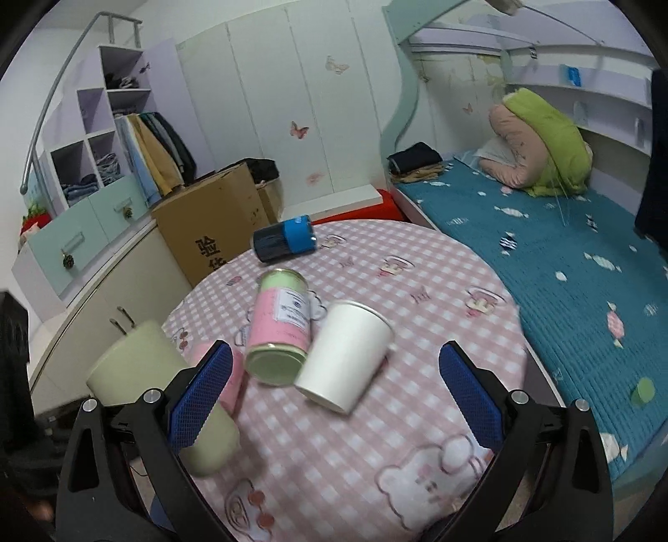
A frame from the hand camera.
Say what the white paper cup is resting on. The white cup is on a table covered with a pink checked cloth.
hey which is further back, the pink-and-green can @ (280, 329) or the blue-and-black can @ (284, 239) The blue-and-black can
Which sits in front relative to the camera, the cardboard box @ (209, 225) or the pink checked table @ (418, 292)? The pink checked table
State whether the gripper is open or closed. Open
How far back from the lens is the surface at (211, 212)? About 1.004 m
i need the depth for the surface at (521, 166) About 0.985 m
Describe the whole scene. A gripper reaches toward a round table with a pink-and-white checked tablecloth, where cans and cups are set out. Behind it are a cardboard box, shelves with clothes and a pale wall with butterfly decorations. On the right is a bed with a teal patterned cover and a pile of pink and green bedding.
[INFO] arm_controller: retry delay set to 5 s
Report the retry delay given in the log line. 5 s
